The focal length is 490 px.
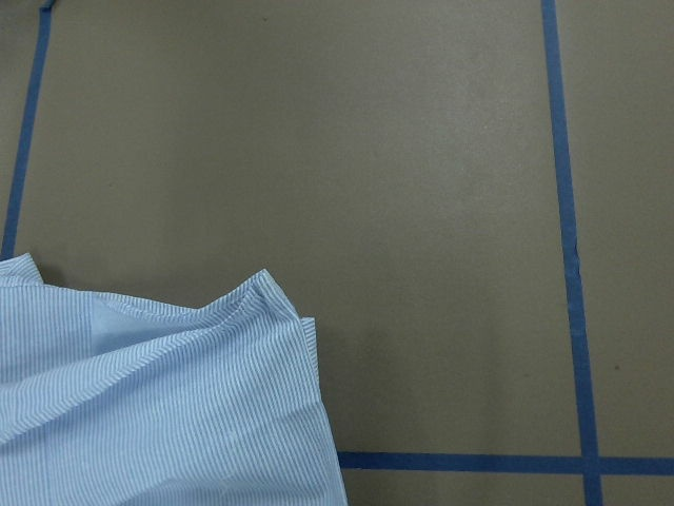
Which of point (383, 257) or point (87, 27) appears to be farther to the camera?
point (87, 27)

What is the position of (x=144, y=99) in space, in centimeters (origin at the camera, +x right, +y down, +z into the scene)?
(-14.8, -11.6, 37.3)

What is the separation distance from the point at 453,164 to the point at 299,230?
0.381ft

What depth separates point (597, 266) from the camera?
31.4cm

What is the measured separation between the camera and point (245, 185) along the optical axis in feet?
1.146

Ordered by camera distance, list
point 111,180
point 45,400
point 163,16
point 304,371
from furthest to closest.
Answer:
point 163,16 > point 111,180 > point 45,400 > point 304,371

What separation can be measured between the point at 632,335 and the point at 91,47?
44.6 centimetres

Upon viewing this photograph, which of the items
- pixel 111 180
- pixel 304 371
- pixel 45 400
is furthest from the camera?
pixel 111 180

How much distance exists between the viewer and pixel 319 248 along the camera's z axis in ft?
1.094

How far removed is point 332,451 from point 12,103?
358 mm

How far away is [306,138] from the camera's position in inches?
13.92

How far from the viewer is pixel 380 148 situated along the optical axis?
347mm

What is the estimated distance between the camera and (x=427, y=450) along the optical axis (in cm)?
29.8

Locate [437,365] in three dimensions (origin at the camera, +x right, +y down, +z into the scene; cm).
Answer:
(6.3, 7.2, 30.9)

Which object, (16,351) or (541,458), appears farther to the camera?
(16,351)

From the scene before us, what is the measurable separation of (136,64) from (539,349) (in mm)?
360

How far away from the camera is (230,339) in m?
0.307

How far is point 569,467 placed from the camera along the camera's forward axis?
289mm

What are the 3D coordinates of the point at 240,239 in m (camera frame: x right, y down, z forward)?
(-0.068, -0.008, 0.340)

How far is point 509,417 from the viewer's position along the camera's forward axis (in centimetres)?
29.8

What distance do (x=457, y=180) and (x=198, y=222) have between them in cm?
18.4

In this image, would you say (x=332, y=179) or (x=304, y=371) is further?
(x=332, y=179)

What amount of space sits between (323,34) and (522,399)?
295 millimetres
